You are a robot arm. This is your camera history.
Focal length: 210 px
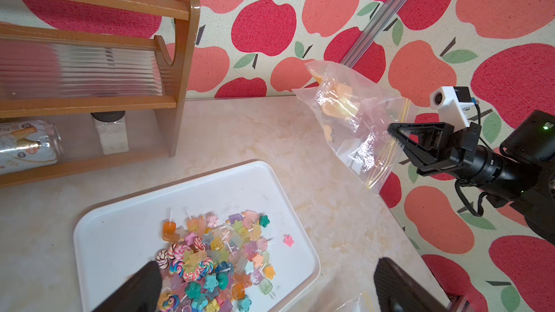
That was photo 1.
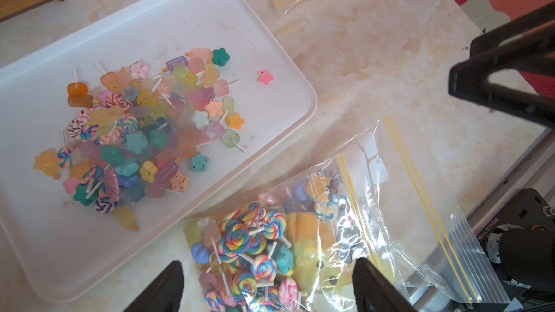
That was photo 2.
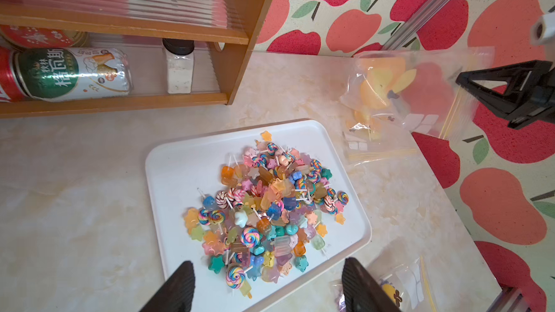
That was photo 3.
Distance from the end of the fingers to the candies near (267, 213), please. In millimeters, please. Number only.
251

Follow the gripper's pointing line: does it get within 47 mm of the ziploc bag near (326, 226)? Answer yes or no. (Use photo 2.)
No

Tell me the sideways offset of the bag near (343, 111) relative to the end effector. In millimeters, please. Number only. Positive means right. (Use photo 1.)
132

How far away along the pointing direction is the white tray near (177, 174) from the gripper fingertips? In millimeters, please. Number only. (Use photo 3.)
228

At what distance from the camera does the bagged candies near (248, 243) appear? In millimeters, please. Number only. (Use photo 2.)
210

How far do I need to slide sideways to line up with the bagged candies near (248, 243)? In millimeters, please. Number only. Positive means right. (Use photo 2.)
-17

